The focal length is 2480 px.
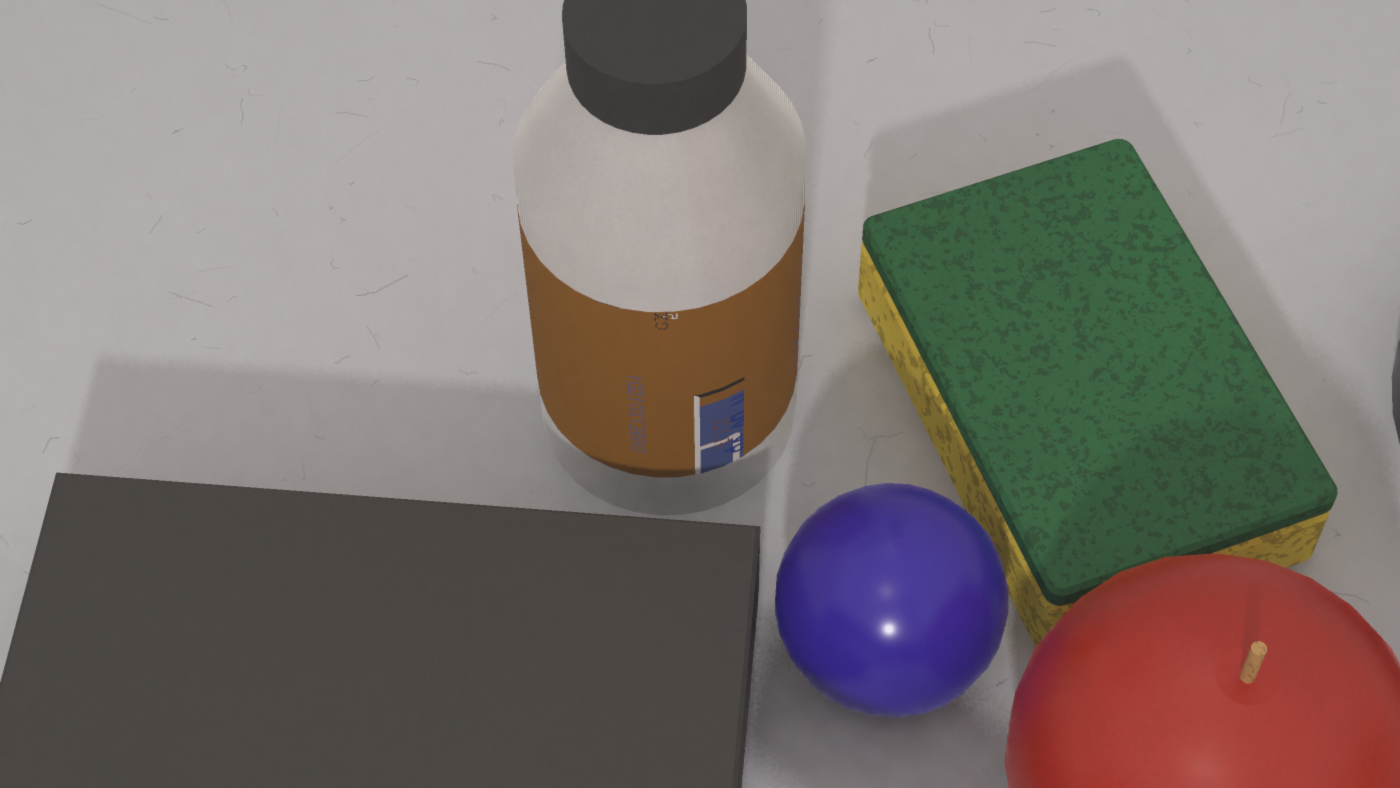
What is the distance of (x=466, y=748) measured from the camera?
0.43 meters

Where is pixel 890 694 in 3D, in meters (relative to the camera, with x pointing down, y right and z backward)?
(0.053, 0.034, -0.441)

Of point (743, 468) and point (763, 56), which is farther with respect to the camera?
point (763, 56)

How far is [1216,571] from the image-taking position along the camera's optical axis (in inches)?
16.34

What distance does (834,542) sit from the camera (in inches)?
17.35

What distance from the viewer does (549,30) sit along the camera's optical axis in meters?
0.56

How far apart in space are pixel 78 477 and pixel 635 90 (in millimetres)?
139

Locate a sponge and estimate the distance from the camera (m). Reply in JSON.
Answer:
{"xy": [1087, 379], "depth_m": 0.475}

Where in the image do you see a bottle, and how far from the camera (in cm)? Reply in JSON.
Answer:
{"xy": [662, 253], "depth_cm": 41.7}

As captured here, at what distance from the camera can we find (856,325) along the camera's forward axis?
1.683ft

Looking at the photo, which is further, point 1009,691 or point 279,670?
point 1009,691

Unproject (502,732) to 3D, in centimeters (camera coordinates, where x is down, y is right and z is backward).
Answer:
(5.9, -3.4, -43.2)

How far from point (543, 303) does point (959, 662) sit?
0.322ft

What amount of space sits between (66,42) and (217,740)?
19.5cm

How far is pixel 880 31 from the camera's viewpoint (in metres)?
0.56

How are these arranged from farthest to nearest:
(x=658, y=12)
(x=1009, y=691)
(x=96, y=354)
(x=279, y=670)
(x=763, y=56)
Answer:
1. (x=763, y=56)
2. (x=96, y=354)
3. (x=1009, y=691)
4. (x=279, y=670)
5. (x=658, y=12)

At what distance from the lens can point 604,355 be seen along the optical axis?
1.457ft

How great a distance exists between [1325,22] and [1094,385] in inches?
5.20

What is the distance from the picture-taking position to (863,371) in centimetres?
50.7
